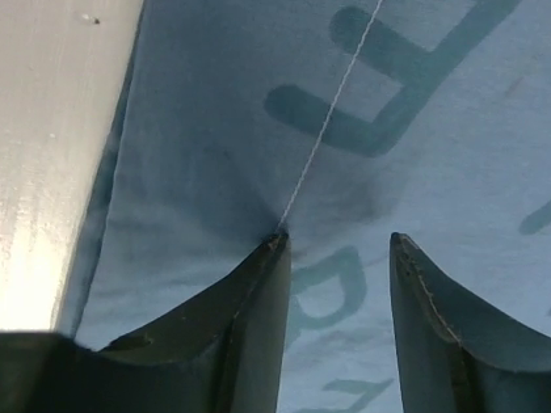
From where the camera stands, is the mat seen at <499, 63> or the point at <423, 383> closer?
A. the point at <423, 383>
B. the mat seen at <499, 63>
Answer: A
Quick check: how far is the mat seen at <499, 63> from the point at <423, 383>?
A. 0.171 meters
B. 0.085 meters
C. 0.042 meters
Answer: B
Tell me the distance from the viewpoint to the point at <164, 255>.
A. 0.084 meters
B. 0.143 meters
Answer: B
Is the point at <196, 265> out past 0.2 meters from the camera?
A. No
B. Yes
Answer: A
